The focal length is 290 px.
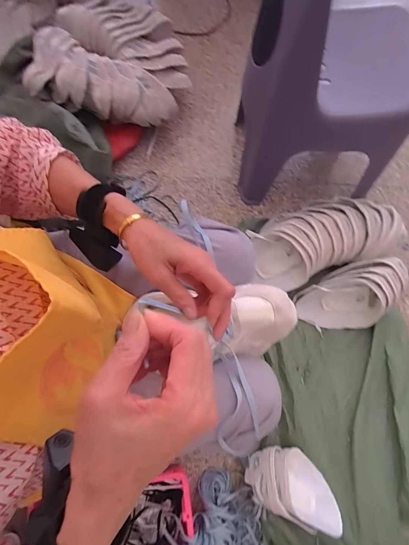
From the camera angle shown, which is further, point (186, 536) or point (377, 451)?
point (377, 451)

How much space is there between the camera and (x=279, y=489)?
2.053 ft

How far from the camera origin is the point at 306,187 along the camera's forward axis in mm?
985

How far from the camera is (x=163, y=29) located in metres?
0.86

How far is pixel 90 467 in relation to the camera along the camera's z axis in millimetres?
158

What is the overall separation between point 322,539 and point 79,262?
927 mm

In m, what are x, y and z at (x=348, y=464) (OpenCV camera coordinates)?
(0.395, 0.527, 0.743)

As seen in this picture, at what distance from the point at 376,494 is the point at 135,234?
2.985ft

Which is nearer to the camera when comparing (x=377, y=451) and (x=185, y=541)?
(x=185, y=541)

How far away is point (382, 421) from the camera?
2.474ft

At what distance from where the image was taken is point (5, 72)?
0.96 meters

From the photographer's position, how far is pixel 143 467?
159mm

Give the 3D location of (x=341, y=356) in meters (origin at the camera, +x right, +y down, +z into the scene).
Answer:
(0.400, 0.250, 0.824)

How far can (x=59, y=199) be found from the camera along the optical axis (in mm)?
361

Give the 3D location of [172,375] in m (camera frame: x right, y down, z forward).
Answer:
(-0.019, 0.062, 0.168)

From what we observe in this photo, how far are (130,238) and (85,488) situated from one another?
0.23 m

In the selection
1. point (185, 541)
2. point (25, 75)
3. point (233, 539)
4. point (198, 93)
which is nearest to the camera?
point (185, 541)

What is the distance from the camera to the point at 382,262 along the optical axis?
774 millimetres

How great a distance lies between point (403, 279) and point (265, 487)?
2.112 ft

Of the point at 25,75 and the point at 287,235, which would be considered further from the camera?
the point at 25,75

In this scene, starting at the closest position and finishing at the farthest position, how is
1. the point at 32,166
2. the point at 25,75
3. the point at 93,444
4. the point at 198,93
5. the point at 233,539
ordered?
the point at 93,444 < the point at 32,166 < the point at 233,539 < the point at 25,75 < the point at 198,93

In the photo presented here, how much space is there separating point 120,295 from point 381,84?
900 millimetres

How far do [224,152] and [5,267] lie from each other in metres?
0.84
